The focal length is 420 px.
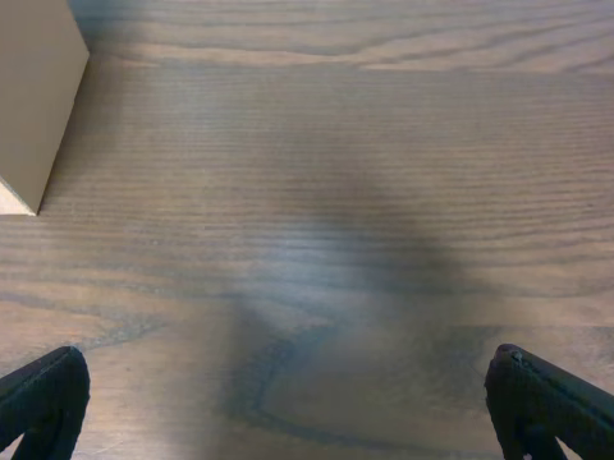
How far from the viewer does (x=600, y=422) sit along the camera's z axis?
66 millimetres

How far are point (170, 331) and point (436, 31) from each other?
0.279m

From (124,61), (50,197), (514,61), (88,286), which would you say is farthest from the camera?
(514,61)

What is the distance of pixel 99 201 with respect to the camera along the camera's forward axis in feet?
0.717

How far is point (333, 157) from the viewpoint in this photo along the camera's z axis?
24.4 centimetres

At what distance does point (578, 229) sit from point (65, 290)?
26.6 centimetres

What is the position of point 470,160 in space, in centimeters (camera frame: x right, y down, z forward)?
(9.5, -4.1, 24.9)

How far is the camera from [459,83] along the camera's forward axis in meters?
0.282

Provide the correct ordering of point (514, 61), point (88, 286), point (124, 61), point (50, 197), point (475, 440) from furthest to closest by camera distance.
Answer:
point (514, 61), point (124, 61), point (50, 197), point (88, 286), point (475, 440)

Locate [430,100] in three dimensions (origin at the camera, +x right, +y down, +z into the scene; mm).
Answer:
(80, -84, 273)

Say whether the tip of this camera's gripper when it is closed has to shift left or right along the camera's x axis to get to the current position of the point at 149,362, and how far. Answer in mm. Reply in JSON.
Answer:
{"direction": "left", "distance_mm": 64}

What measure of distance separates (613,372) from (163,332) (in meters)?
0.204

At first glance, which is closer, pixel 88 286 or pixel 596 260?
pixel 88 286

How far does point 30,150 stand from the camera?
205mm

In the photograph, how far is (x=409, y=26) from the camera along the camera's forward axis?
31.2 centimetres

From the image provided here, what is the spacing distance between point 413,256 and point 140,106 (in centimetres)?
18.8

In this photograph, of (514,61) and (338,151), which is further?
(514,61)

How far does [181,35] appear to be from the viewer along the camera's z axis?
0.292 metres

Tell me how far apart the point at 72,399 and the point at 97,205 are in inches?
5.99

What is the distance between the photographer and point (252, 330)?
0.624 ft

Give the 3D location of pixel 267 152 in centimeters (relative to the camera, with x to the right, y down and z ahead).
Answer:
(-2.3, -4.5, 24.2)

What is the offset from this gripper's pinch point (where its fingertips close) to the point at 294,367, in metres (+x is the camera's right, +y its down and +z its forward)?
(0.000, 0.026, 0.089)

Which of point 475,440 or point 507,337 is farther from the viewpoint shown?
point 507,337

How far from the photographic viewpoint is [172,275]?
201 millimetres

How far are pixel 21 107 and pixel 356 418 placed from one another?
21.6 centimetres

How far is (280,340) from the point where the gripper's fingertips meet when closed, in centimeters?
9.6

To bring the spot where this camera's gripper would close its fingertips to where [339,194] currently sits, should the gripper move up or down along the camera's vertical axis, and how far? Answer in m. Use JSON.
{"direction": "up", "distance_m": 0.054}
